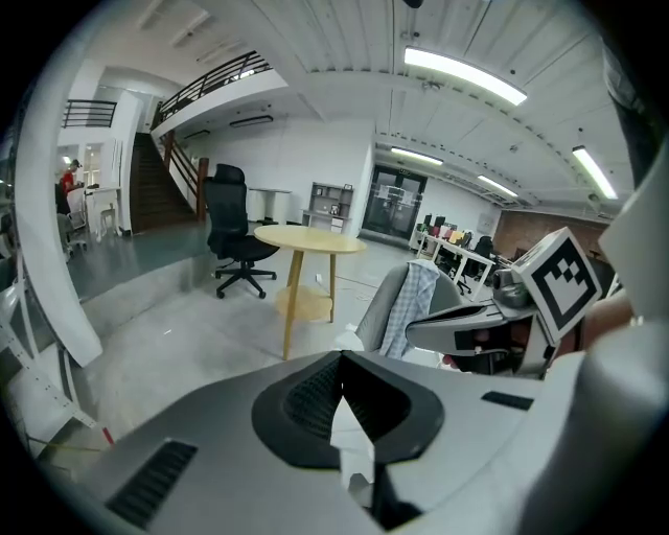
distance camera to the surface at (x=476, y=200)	3.97 metres
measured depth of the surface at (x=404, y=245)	5.23 metres
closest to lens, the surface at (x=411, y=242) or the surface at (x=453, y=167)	The surface at (x=453, y=167)
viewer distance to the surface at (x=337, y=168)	2.84 metres
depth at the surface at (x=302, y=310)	0.90 metres
